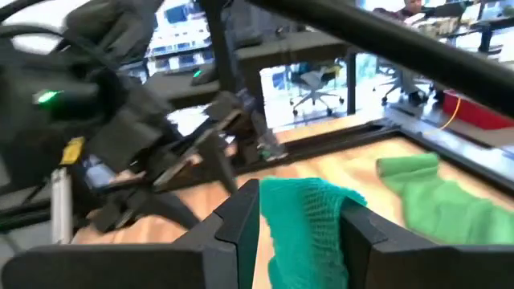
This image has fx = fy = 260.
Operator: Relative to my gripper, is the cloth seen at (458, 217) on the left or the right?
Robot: right
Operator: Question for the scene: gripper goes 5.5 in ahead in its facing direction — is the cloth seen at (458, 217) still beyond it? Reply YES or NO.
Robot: YES
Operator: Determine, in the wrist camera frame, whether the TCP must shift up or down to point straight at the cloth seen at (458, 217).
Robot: down
